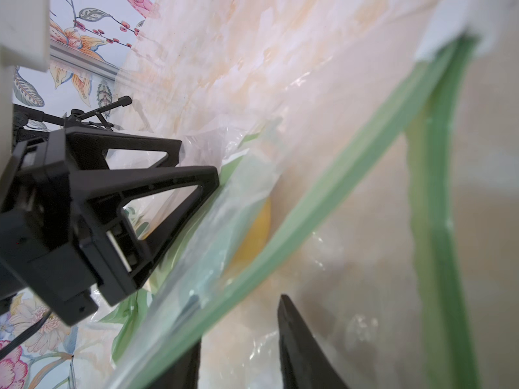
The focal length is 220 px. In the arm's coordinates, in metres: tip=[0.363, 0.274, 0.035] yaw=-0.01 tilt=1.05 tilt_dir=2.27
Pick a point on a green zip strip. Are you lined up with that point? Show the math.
Green zip strip: pixel (450, 355)
Going straight down, the gripper lands at: (278, 302)
Error right in the image ~ 0.064 m
Error up in the image ~ -0.002 m
Image right, in the arm's axes = (cos(yaw), sin(yaw)) = (cos(-0.01), sin(-0.01)) = (1.000, -0.010)
Image up, in the arm's axes = (-sin(yaw), cos(yaw)) = (0.010, 1.000)
Move = error right * image right + error up * image up = 0.064 * (1.000, -0.010) + (-0.002) * (0.010, 1.000) = (0.064, -0.003) m
Target = tip + move = (0.363, 0.274) + (0.064, -0.003) = (0.427, 0.271) m
Distance to move = sqrt(0.064**2 + (-0.003)**2) = 0.064 m
Lined up (within 0.02 m)? 0.064 >= 0.02, so no
